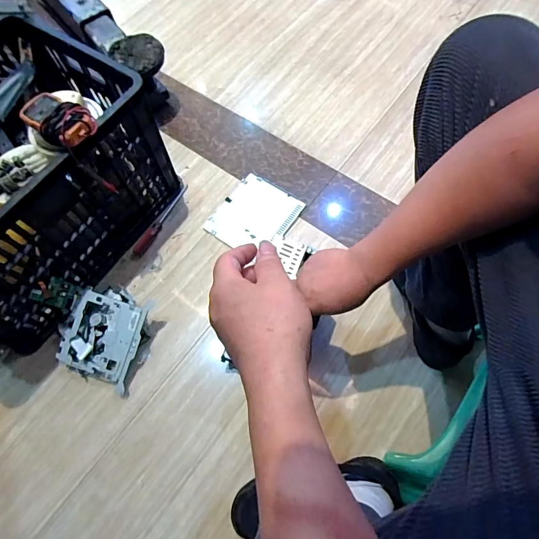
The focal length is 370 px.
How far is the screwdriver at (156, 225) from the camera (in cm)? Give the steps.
Opposite edges: (187, 185), (133, 257)
Actual span parallel to the image plane: about 19.6 cm
Span in pixels = sqrt((187 - 133)^2 + (257 - 185)^2) = 90 px
Depth = focal length * actual span / span in pixels = 370 * 19.6 / 90 = 80.6 cm
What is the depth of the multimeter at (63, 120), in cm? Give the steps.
Opposite edges: (40, 93), (75, 146)
Actual span parallel to the image plane: about 9.3 cm
Span in pixels = sqrt((75 - 40)^2 + (146 - 93)^2) = 64 px
Depth = focal length * actual span / span in pixels = 370 * 9.3 / 64 = 53.8 cm
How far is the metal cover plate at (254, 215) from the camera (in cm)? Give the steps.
Opposite edges: (274, 185), (232, 248)
Actual span parallel to the image plane: about 16.4 cm
Span in pixels = sqrt((274 - 232)^2 + (248 - 185)^2) = 76 px
Depth = focal length * actual span / span in pixels = 370 * 16.4 / 76 = 79.8 cm
